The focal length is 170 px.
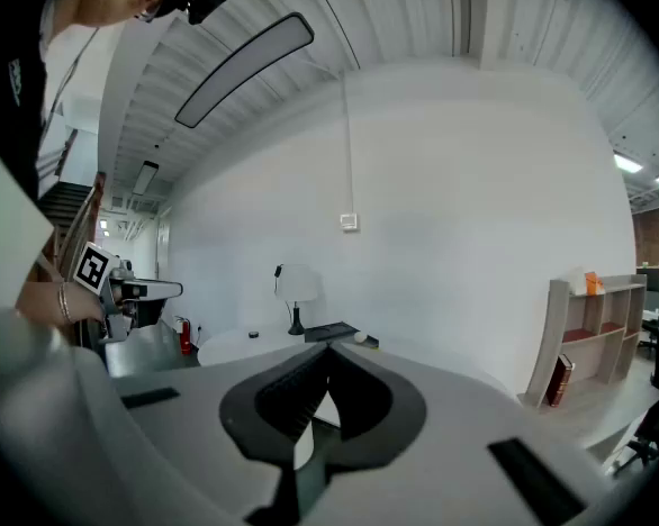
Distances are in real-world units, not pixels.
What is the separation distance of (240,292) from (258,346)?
70.1 cm

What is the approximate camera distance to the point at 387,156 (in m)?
0.80

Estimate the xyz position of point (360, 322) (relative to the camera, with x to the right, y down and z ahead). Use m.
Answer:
(0.161, 0.309, 0.851)

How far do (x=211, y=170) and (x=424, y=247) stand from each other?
221.6cm

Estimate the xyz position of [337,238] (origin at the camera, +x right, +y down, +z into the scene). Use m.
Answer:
(0.046, -0.132, 0.915)

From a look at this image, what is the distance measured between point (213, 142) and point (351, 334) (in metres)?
2.54

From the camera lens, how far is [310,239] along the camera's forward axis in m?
0.99

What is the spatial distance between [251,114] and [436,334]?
237.2 centimetres

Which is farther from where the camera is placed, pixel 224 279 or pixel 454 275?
pixel 224 279

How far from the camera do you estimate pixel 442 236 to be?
27.34 inches

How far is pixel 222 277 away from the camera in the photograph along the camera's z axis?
1366 millimetres

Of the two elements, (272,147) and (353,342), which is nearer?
(353,342)

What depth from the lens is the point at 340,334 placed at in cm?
67.9

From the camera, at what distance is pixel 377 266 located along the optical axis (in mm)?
824

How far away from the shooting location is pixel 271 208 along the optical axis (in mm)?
1130

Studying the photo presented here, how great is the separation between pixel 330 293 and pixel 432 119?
115.4 cm

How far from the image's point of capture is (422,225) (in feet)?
2.41

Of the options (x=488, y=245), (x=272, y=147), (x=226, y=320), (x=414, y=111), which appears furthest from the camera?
(x=226, y=320)

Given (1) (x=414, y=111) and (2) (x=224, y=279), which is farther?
(2) (x=224, y=279)

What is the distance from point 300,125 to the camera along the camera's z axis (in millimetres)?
1061

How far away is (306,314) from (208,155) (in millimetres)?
2276

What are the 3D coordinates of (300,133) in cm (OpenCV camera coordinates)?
(-21.3, -95.3, 105.6)

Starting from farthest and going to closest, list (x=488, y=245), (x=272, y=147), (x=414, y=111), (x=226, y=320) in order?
(x=226, y=320)
(x=272, y=147)
(x=414, y=111)
(x=488, y=245)
